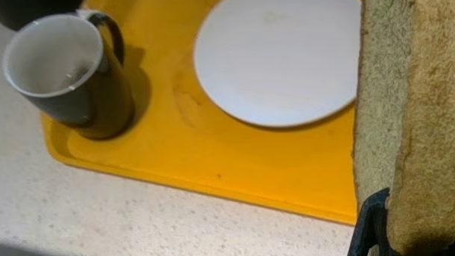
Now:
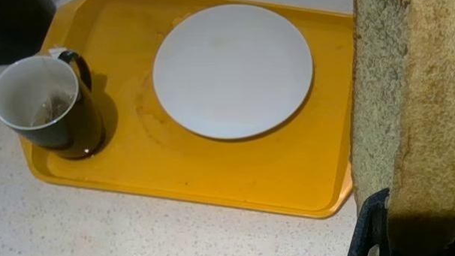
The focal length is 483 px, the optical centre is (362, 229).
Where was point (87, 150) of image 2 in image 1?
[112, 130]
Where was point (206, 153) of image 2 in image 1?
[245, 142]
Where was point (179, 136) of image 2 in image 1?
[217, 121]
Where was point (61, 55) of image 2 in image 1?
[91, 17]
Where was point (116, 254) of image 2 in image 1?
[130, 253]
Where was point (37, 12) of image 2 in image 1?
out of view
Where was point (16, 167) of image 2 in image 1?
[35, 144]
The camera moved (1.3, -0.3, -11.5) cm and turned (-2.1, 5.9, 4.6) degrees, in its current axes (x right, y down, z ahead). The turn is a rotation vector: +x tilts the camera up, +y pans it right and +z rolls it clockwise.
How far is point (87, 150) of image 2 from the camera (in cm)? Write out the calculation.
Match in image 1: (112, 130)
Lens distortion: small
With the camera's turn undone = (112, 130) rotated by (2.1, -5.9, -4.6) degrees = (34, 129)
Parallax in x = 34 - 87 = -53 px
Pixels from centre = 34 - 362 = -328 px
Depth = (focal length * move right - pixels from centre * move ahead) / parallax = (483 * 1.3 - (-328) * (-11.5)) / (-53) = (627.9 - 3772) / (-53) = -3144.1 / (-53) = 59.3 cm
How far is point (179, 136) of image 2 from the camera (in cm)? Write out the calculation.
Match in image 1: (217, 121)
Lens distortion: small
With the camera's turn undone = (217, 121) rotated by (2.1, -5.9, -4.6) degrees = (150, 112)
Parallax in x = 150 - 179 = -29 px
Pixels from centre = 150 - 362 = -212 px
Depth = (focal length * move right - pixels from centre * move ahead) / parallax = (483 * 1.3 - (-212) * (-11.5)) / (-29) = (627.9 - 2438) / (-29) = -1810.1 / (-29) = 62.4 cm
